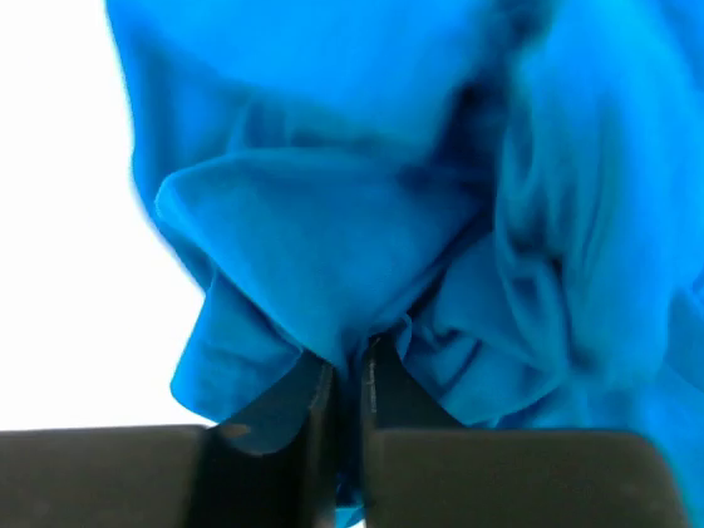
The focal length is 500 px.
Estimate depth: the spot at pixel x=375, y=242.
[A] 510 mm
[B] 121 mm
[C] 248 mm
[B]
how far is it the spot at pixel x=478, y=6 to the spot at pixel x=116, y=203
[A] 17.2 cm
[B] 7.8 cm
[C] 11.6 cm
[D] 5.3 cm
[C]
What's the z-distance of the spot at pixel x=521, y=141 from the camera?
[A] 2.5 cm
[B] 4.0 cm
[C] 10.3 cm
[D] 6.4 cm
[C]
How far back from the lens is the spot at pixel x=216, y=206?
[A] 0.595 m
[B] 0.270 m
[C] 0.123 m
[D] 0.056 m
[C]
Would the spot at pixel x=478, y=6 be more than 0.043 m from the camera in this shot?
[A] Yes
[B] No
[A]
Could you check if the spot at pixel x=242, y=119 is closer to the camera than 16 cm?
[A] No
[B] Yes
[B]
